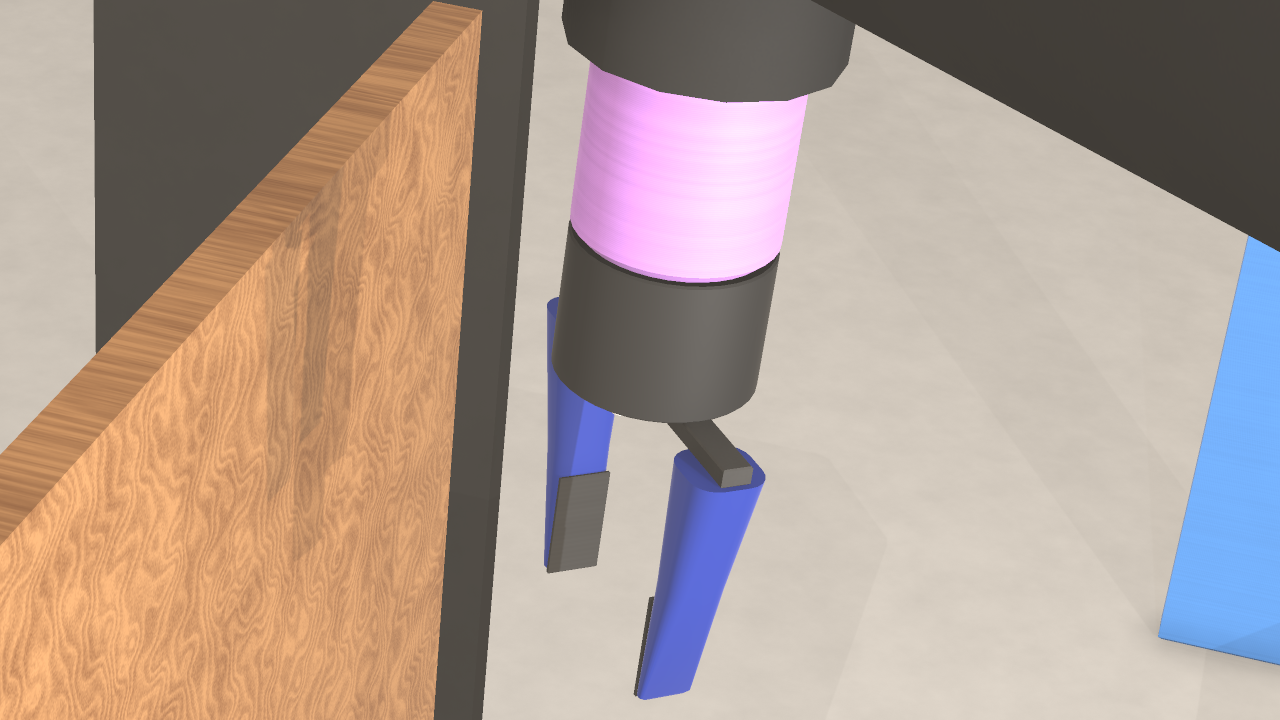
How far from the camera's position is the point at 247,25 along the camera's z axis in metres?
2.033

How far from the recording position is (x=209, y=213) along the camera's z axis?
6.948 ft

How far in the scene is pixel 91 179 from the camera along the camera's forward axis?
10.618 ft

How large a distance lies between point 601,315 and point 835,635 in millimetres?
1831

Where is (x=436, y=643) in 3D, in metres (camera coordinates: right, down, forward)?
(-0.089, 0.124, 1.183)

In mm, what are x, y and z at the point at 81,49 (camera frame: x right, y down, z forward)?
(-735, -408, 3564)

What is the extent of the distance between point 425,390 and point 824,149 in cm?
246.9

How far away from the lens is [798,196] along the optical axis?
337.7 cm

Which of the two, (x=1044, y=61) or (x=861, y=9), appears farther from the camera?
(x=861, y=9)

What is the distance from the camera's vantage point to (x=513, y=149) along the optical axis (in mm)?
2022

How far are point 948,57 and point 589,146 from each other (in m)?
0.280

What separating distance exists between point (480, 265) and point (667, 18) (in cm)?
138.9

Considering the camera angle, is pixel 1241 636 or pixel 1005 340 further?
pixel 1005 340

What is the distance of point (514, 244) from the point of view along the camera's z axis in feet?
6.820

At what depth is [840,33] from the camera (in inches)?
28.01

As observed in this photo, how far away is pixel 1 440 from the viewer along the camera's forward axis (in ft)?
8.900

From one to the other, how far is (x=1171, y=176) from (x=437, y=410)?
2.433 ft

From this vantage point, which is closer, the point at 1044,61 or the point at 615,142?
the point at 1044,61

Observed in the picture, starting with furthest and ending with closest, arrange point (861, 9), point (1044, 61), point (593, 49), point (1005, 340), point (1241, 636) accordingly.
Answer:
point (1005, 340) > point (1241, 636) > point (593, 49) > point (861, 9) > point (1044, 61)

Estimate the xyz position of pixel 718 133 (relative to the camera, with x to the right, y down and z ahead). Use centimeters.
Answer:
(2.1, -6.0, 71.6)

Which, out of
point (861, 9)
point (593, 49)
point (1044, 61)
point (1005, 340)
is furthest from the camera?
point (1005, 340)

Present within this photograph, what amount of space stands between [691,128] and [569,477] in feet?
0.524

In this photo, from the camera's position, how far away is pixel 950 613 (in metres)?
2.601
